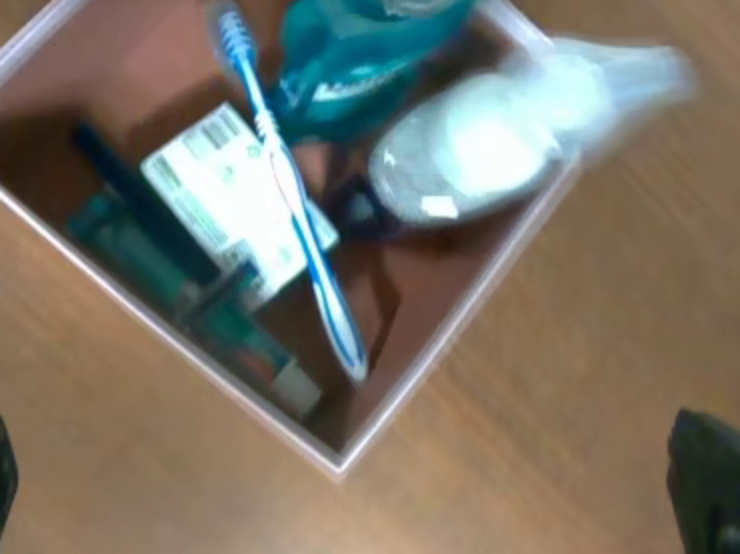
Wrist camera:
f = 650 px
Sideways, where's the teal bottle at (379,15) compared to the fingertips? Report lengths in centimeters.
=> right by 1.6 centimeters
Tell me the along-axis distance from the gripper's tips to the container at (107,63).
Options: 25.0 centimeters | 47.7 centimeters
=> 25.0 centimeters
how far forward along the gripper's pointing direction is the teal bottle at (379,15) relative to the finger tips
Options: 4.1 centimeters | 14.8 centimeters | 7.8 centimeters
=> 14.8 centimeters
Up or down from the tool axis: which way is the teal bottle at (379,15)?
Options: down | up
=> up
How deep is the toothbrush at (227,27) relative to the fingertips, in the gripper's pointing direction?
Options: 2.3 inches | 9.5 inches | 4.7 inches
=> 9.5 inches
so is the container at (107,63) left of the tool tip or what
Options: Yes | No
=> Yes
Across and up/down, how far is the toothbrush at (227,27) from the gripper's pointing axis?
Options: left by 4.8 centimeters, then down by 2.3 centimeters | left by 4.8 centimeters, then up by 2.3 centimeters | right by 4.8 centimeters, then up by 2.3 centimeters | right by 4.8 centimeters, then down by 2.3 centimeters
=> left by 4.8 centimeters, then up by 2.3 centimeters
